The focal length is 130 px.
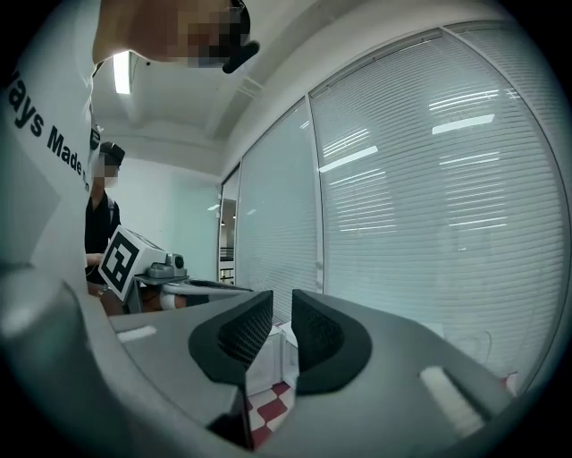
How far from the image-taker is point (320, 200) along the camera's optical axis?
69.1 centimetres

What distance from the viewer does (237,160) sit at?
1.811 meters

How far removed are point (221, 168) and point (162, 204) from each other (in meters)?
1.330

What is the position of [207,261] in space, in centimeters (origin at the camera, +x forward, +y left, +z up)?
(223.3, 143.3, -62.8)

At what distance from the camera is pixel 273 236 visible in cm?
98.7

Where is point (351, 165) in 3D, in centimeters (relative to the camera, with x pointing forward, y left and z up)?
(58.5, -31.8, 30.3)

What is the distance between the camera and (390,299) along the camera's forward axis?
412mm

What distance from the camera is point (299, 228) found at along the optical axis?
79.5cm

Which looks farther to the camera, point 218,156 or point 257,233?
point 218,156

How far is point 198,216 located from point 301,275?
2.242 meters

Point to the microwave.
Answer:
[268, 358]

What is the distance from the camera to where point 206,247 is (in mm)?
2232

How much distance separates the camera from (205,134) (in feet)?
7.462

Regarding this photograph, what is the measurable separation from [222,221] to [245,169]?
1276mm

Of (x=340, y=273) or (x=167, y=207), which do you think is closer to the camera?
(x=340, y=273)

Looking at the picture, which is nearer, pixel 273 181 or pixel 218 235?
pixel 273 181

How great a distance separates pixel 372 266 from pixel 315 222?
13.68 inches

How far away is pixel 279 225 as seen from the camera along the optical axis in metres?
0.947
